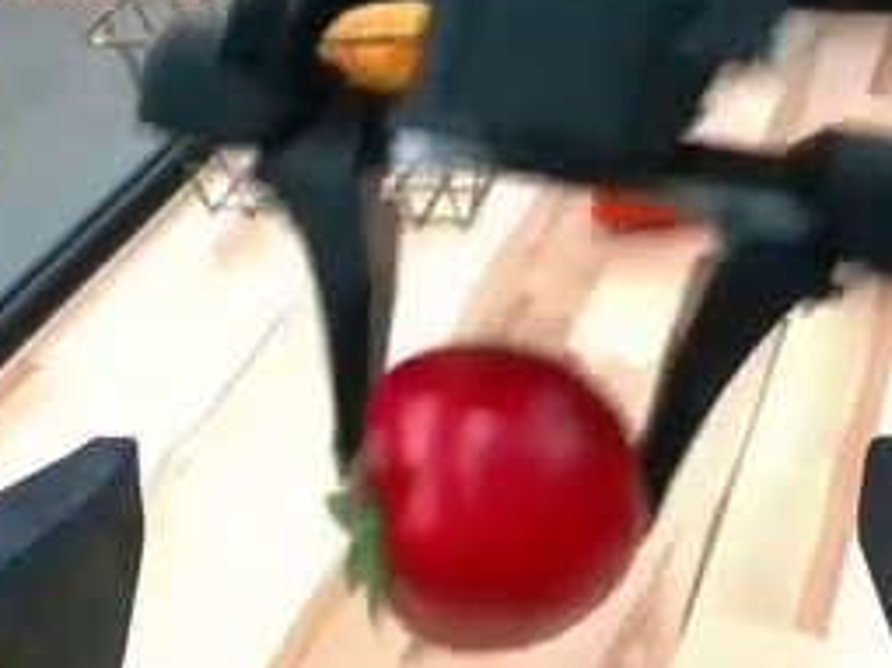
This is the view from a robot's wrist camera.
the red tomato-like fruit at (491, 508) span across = 6.3 cm
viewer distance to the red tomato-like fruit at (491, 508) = 23.5 cm
